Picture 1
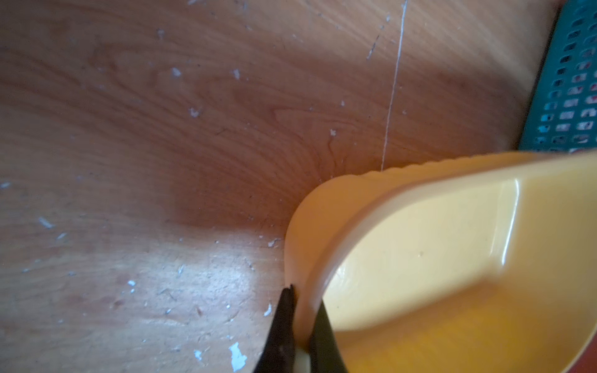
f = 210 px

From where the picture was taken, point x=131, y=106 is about 93 mm away.
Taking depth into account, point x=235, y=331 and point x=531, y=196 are 275 mm apart.
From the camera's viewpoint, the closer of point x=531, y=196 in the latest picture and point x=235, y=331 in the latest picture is point x=235, y=331 in the latest picture.
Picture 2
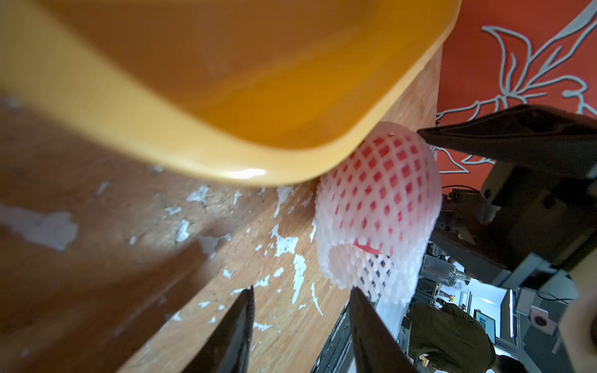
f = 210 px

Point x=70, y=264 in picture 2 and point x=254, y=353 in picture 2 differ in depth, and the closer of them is point x=70, y=264 in picture 2.
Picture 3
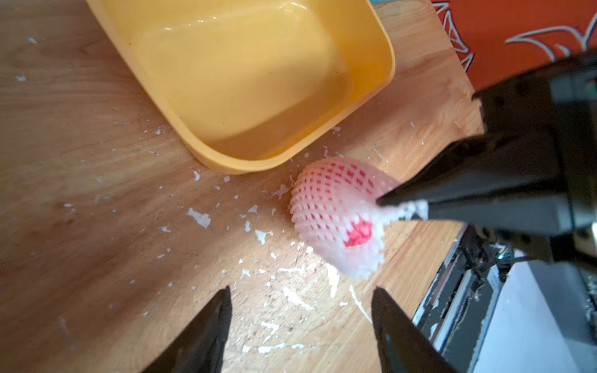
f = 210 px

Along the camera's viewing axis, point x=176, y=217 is 162 mm out.
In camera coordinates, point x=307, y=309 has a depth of 196 mm.
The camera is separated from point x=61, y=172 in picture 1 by 87 mm.
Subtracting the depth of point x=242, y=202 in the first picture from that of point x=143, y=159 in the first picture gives -22 mm.
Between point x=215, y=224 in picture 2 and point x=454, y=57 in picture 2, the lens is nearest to point x=215, y=224 in picture 2.
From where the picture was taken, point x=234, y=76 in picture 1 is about 107 mm away.
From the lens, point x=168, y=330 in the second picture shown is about 90 mm away.
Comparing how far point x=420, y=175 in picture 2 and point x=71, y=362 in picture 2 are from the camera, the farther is point x=420, y=175 in picture 2.
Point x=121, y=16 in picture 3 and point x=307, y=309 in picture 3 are 260 mm apart.
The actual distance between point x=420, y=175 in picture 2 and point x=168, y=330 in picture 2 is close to 135 mm.
